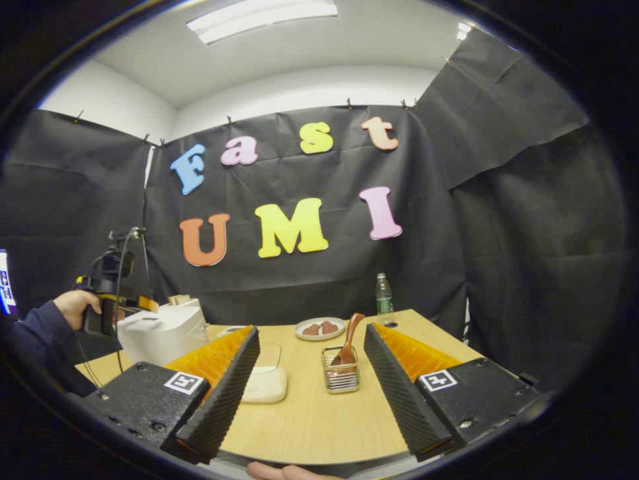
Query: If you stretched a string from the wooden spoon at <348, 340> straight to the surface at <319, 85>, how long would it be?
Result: Roughly 2069 mm.
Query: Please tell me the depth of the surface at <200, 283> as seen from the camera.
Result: Maybe 1005 mm.
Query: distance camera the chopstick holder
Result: 368 mm.
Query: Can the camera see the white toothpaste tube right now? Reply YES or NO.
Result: NO.
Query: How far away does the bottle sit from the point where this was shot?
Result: The depth is 764 mm.
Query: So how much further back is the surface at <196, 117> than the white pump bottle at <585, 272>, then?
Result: This photo doesn't show any white pump bottle.
